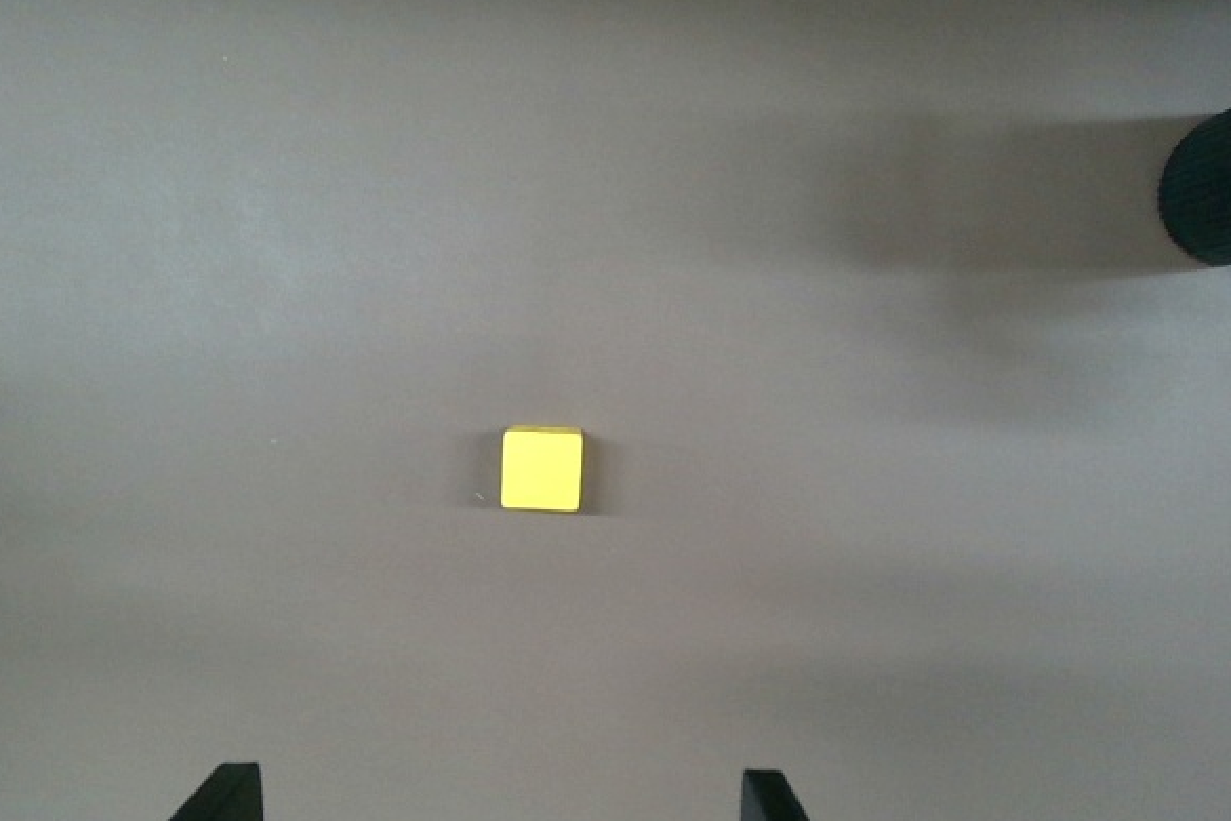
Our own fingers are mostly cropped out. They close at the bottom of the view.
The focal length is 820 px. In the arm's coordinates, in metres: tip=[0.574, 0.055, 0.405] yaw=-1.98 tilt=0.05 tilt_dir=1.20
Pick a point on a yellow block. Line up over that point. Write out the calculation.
Yellow block: pixel (541, 457)
Spot straight below the gripper: (573, 510)
Offset right in the picture ≈ -0.018 m
Offset up in the picture ≈ 0.040 m
Picture right, in the arm's axes = (cos(yaw), sin(yaw)) = (cos(-1.98), sin(-1.98)) = (-0.398, -0.917)
Picture up, in the arm's axes = (-sin(yaw), cos(yaw)) = (0.917, -0.398)
Move = offset right · picture right + offset up · picture up = -0.018 · (-0.398, -0.917) + 0.040 · (0.917, -0.398) = (0.044, 0.001) m
New position = tip + move = (0.574, 0.055) + (0.044, 0.001) = (0.618, 0.056) m
Length of the move = √(0.044² + 0.001²) = 0.044 m
Already lined up (within 0.02 m)? 0.044 ≥ 0.02, so no
